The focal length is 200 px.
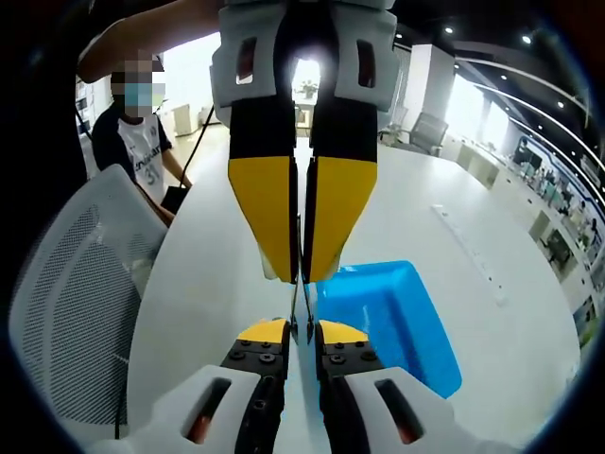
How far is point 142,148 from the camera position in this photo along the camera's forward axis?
1.708 feet

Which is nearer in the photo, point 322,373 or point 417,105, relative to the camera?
point 322,373

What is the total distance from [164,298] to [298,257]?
23.1 centimetres

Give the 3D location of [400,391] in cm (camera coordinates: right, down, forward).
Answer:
(3.1, 5.1, 4.3)

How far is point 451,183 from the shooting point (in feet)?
1.905

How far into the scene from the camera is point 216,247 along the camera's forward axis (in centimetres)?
27.8

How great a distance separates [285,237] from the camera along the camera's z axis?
69 millimetres

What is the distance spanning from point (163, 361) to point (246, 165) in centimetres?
22.9

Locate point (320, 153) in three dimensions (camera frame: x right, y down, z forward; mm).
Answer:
(5, -25, 62)

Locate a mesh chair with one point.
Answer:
[75, 302]

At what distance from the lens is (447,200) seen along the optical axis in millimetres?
461

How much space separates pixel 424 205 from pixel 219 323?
0.481m

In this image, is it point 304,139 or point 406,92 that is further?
point 406,92

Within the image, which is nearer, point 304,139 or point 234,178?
point 234,178

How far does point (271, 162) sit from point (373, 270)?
0.608ft

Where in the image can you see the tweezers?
(299, 287)

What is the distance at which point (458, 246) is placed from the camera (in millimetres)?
323

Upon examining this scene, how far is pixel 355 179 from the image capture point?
6.3 centimetres

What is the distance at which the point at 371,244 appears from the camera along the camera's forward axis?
0.309 meters
